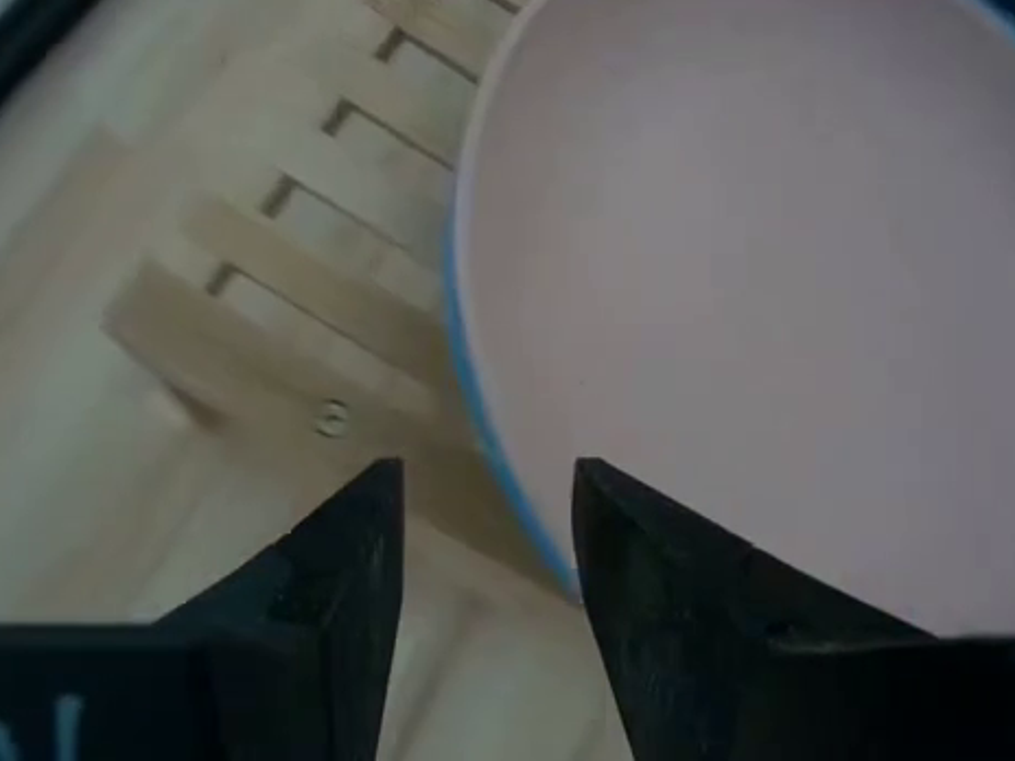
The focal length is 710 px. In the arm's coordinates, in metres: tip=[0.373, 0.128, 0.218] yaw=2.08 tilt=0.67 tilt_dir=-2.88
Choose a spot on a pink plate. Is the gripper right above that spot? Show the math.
Pink plate: at (792, 239)
Where the gripper would land: (435, 528)
Gap right in the image ~ 0.089 m
Gap up in the image ~ 0.073 m
Image right, in the arm's axes = (cos(yaw), sin(yaw)) = (cos(2.08), sin(2.08)) = (-0.487, 0.873)
Image up, in the arm's axes = (-sin(yaw), cos(yaw)) = (-0.873, -0.487)
Move = gap right * image right + gap up * image up = 0.089 * (-0.487, 0.873) + 0.073 * (-0.873, -0.487) = (-0.107, 0.042) m
Target = tip + move = (0.373, 0.128) + (-0.107, 0.042) = (0.266, 0.170) m
Distance to move = sqrt((-0.107)**2 + 0.042**2) = 0.115 m
Lined up (within 0.02 m)? 0.115 >= 0.02, so no
